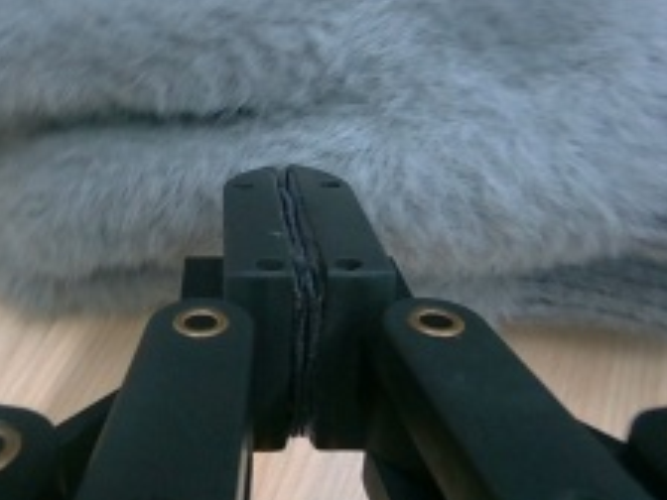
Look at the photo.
Q: Between the mitten seen at (203,25) and the surface at (293,483), which is further from where the shot was taken?
A: The surface at (293,483).
Q: Between the surface at (7,433) and the surface at (468,316), which is further from where the shot was taken?
A: The surface at (468,316).
Q: Range to the surface at (567,224)? No need to be exact. Don't use digits.
A: Thirteen centimetres.
